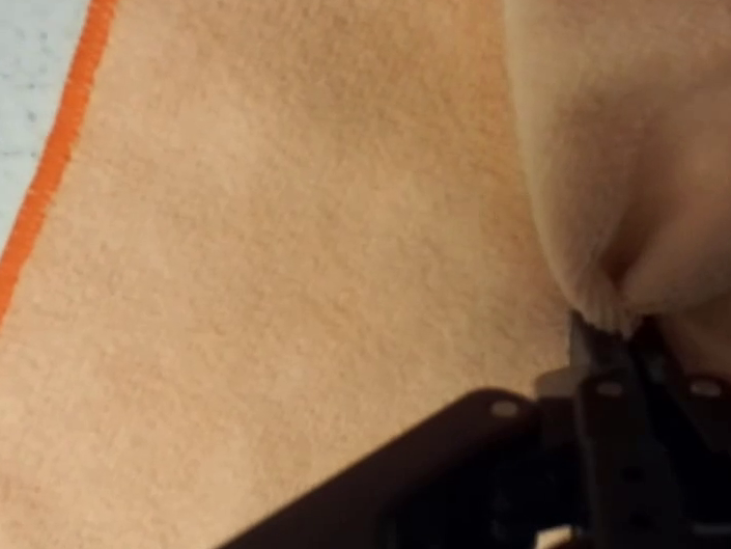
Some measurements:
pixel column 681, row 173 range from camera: 0.148 m
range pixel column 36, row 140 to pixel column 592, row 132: 0.114 m
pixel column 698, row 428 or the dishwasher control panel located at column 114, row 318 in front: not in frame
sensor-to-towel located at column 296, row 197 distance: 0.164 m
